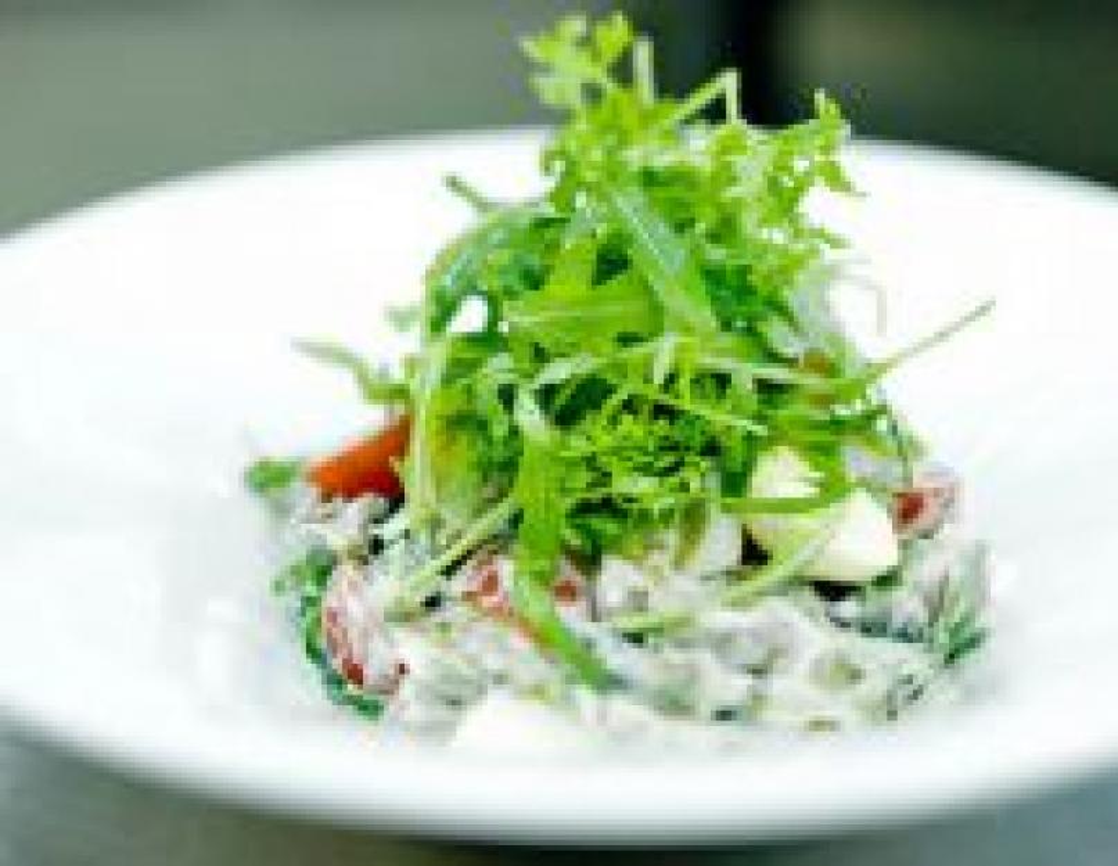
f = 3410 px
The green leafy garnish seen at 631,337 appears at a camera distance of 57.4 centimetres.
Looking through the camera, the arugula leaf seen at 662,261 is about 57.0 centimetres away.
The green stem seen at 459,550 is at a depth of 56.8 centimetres.
